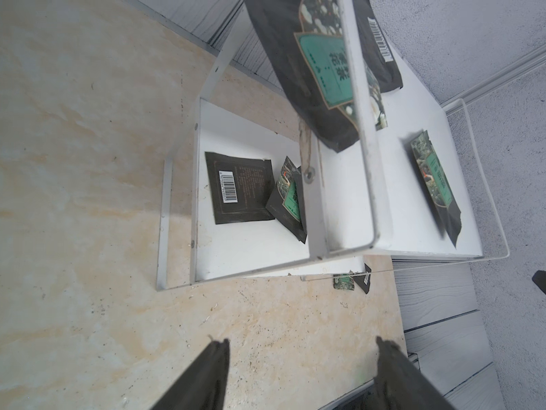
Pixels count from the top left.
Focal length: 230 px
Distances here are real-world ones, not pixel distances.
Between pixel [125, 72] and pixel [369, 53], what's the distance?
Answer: 0.404 metres
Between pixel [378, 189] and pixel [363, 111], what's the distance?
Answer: 0.031 metres
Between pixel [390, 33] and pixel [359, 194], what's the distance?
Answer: 0.600 metres
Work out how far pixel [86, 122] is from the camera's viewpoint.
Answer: 0.357 metres
